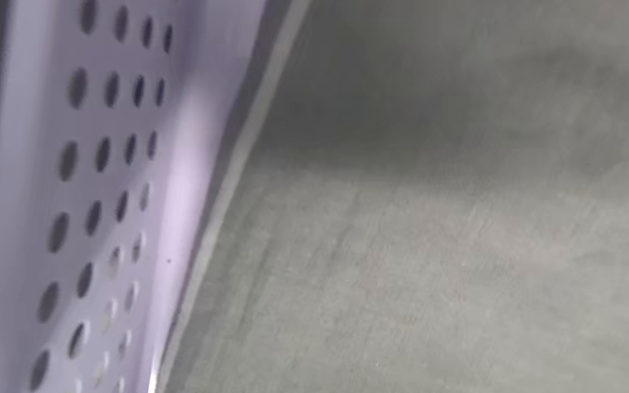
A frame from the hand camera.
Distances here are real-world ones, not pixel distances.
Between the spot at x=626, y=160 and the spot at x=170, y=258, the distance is 13.7 centimeters.
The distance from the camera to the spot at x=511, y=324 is 15.6 centimeters.
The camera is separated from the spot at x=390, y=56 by 14.6 centimeters.
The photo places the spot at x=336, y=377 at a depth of 16.9 centimeters.
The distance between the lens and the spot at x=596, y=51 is 13.1 centimeters.
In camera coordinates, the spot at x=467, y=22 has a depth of 13.7 centimeters.
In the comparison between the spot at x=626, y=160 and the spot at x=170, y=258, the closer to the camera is the spot at x=626, y=160.
